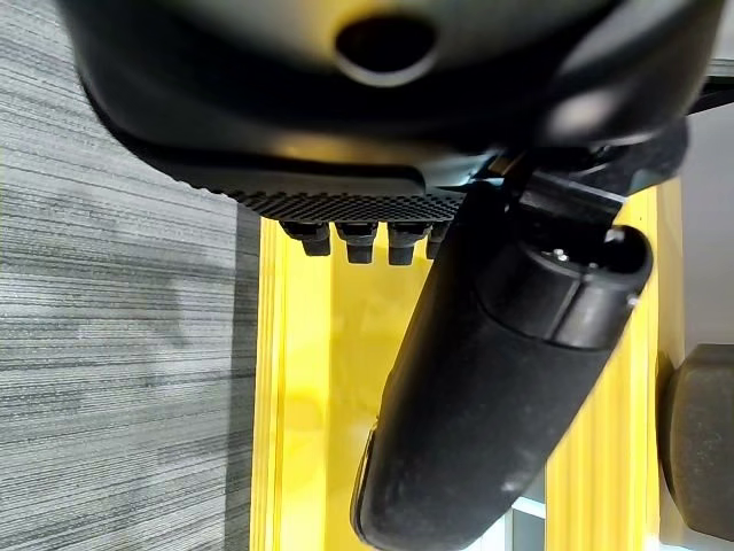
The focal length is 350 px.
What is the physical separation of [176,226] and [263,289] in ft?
0.67

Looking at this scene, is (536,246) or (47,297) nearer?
(536,246)

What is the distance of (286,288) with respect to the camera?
453mm

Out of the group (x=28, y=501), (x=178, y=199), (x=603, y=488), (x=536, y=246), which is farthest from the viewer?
(x=178, y=199)

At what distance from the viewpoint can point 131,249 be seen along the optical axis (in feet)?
1.64

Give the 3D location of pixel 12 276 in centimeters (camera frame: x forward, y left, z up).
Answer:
(41.0, 44.8, 1.5)

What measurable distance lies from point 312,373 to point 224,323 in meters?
0.21

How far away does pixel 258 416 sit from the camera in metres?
0.45

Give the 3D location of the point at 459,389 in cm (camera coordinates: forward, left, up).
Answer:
(8.2, -1.8, -2.4)

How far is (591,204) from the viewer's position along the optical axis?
0.06 metres

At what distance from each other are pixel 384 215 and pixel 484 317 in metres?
0.04

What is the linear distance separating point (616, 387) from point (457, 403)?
179 mm

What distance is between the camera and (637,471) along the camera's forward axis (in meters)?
0.20

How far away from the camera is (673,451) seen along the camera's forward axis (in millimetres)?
260

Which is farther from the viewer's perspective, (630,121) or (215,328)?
(215,328)

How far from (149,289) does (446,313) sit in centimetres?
56.6

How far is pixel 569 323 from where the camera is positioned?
0.07 m

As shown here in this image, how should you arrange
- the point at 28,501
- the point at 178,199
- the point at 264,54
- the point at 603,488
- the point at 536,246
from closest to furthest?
the point at 264,54
the point at 536,246
the point at 603,488
the point at 28,501
the point at 178,199

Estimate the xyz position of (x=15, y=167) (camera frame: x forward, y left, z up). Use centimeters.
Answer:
(41.5, 45.1, 14.8)

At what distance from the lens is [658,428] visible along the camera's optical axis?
27.2cm

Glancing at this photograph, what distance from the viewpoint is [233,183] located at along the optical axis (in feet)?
0.22

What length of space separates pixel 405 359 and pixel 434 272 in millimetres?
24

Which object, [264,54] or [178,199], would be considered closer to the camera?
[264,54]
